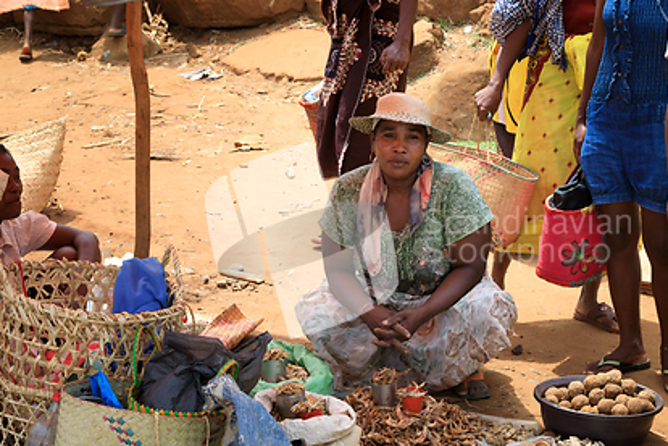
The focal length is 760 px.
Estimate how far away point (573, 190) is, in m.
3.634
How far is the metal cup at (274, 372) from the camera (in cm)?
339.1
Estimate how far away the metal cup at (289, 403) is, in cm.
282.0
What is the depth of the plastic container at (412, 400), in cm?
310.4
